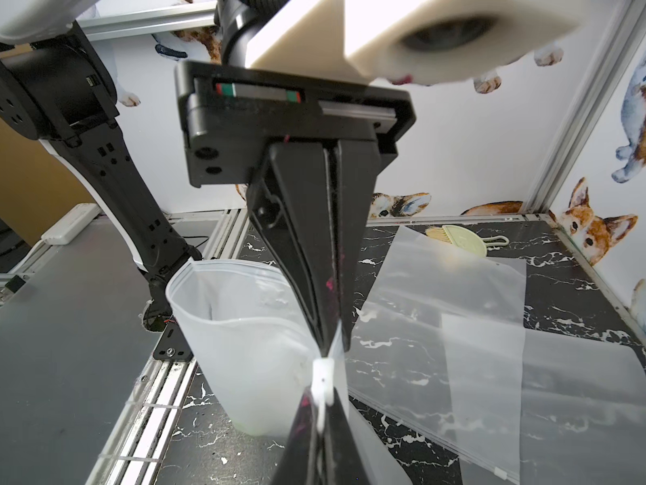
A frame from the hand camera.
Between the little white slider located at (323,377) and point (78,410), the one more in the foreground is the little white slider located at (323,377).
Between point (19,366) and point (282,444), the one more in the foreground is point (282,444).
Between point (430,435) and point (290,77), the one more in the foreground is point (290,77).
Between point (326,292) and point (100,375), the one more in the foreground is point (326,292).
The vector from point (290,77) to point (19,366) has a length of 72 centimeters.
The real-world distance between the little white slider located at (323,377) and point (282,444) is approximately 36 centimeters.
